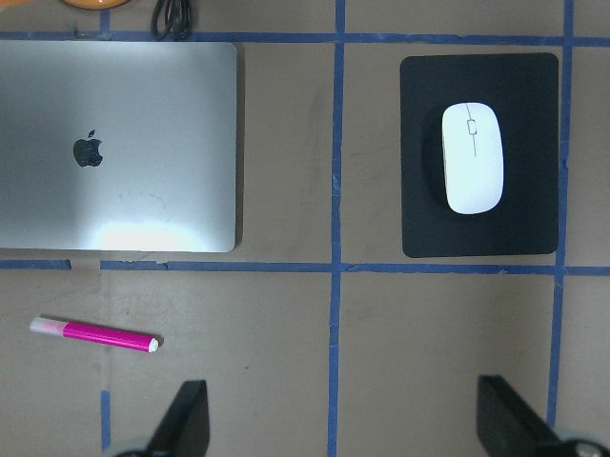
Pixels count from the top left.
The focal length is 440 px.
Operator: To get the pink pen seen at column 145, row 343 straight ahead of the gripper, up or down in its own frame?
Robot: down
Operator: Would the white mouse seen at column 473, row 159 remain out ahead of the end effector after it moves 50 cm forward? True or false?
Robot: false
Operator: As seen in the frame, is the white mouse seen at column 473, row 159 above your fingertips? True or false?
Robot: true
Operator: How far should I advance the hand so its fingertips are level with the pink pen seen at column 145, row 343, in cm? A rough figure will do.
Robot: about 30 cm
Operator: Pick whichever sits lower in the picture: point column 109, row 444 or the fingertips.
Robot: point column 109, row 444
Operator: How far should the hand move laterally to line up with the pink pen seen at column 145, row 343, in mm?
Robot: left 184 mm
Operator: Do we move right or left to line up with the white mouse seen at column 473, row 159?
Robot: right
